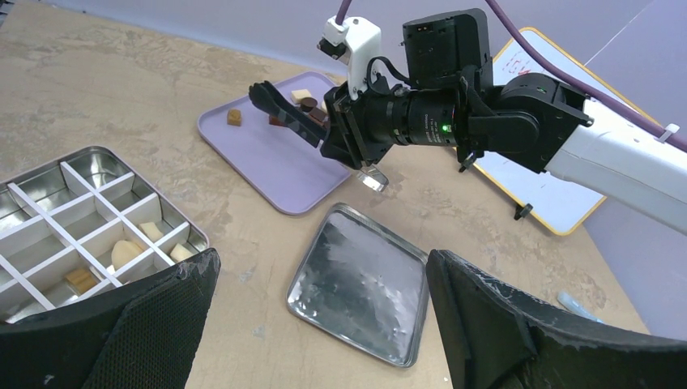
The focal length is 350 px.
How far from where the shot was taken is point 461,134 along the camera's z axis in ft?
1.064

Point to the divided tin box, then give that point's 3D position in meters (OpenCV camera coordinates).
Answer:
[81, 194], at (-0.287, -0.003, 0.370)

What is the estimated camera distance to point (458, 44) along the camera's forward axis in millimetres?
292

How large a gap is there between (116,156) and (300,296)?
264 mm

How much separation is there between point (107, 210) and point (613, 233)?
95.7 cm

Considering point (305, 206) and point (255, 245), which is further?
point (305, 206)

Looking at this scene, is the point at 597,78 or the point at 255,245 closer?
the point at 255,245

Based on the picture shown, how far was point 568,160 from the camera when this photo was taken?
0.283 meters

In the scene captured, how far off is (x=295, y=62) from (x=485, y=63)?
504mm

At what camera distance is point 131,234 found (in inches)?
14.04

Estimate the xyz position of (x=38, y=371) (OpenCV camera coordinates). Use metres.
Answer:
(-0.055, 0.031, 0.061)

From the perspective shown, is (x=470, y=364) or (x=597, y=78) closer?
(x=470, y=364)

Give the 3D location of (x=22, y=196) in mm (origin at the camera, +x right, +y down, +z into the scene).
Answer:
(-308, -1, 326)

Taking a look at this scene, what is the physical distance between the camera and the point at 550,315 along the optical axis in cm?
8.2

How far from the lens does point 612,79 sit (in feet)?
2.700

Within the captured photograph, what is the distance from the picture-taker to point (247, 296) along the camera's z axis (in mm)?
413

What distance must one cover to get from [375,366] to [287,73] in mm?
543

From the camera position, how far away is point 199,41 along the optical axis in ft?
2.082
